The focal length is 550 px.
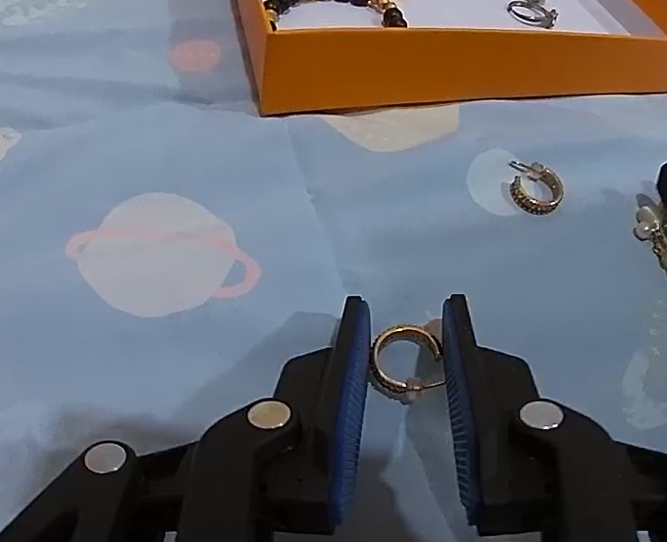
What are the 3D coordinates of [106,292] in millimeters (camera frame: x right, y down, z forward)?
(-58, 7, 131)

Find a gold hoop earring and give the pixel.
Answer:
(405,361)

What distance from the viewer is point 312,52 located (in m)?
0.148

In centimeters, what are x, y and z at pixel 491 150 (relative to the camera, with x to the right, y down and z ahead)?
(5.3, -4.0, 17.4)

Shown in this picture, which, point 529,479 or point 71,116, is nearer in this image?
point 529,479

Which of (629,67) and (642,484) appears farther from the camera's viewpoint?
(629,67)

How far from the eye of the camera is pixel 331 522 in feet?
0.224

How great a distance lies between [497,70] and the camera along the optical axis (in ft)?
0.569

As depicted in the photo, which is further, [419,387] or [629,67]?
[629,67]

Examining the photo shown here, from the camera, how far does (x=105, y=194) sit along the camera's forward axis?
145mm

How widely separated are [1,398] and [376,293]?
0.100 meters

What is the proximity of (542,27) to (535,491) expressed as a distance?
8.89 inches

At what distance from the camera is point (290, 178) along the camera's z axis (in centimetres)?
15.7

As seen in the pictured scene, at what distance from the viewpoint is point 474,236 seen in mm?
155

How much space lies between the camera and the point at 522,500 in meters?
0.068

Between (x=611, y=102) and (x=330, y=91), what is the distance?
0.124 m

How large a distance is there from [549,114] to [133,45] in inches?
6.26

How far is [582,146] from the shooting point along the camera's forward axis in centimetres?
18.2
